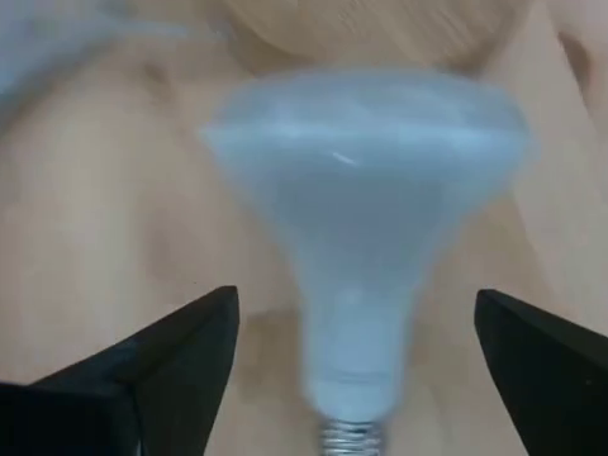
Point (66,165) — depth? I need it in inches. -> I'd estimate 6.9 in.
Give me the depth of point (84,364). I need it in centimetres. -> The camera is 6.5 cm from point (84,364).
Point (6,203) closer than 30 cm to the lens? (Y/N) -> Y
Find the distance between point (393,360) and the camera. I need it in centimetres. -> It's about 13.7 cm away.
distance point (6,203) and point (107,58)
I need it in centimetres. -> It's about 7.4 cm.
